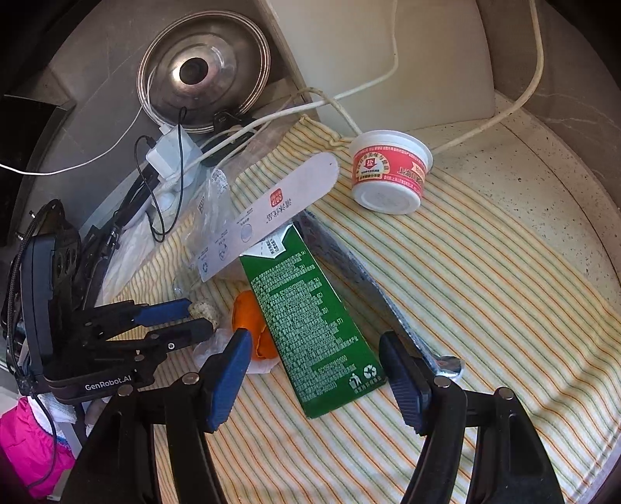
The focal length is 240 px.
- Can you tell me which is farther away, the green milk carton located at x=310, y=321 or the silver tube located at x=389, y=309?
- The silver tube lies farther out.
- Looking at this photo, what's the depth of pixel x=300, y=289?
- Maybe 12.2 cm.
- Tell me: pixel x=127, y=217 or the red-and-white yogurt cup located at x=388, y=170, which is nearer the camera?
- The red-and-white yogurt cup located at x=388, y=170 is closer.
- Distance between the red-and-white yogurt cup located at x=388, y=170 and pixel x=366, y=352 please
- About 12.1 cm, straight-line.
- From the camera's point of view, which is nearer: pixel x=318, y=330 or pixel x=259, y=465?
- Going with pixel x=318, y=330.
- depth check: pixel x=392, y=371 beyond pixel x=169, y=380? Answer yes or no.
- no
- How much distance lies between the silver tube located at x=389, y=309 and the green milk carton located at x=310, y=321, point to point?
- They're about 5.7 cm apart.
